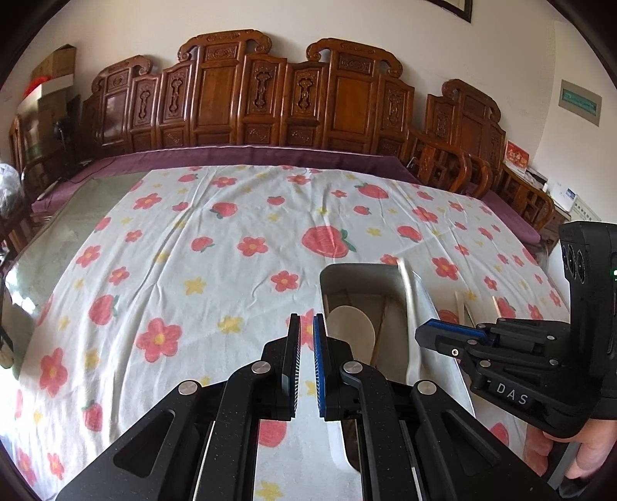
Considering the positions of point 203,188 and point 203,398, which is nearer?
point 203,398

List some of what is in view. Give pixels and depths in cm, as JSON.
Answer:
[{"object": "purple cloth", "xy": [270, 154], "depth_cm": 96.4}]

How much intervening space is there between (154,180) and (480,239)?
82.0 centimetres

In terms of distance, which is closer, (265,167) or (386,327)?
(386,327)

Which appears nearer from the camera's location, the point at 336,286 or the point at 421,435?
the point at 421,435

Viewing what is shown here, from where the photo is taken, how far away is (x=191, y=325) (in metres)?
0.234

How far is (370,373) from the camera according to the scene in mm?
76

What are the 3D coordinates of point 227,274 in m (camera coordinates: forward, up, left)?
(0.296, -0.016, 0.104)

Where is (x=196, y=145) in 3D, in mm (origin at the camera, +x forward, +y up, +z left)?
(1059, 630, 599)

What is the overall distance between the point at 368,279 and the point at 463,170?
725mm

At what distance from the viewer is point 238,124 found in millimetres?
1024

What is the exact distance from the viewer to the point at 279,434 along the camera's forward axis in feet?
0.546

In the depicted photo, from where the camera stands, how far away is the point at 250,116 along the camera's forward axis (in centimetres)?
101.2

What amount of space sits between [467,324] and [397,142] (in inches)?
45.59

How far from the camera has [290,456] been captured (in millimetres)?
151

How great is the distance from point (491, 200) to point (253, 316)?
1.369 meters

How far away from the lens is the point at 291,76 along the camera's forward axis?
3.037 feet

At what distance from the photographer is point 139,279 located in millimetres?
266
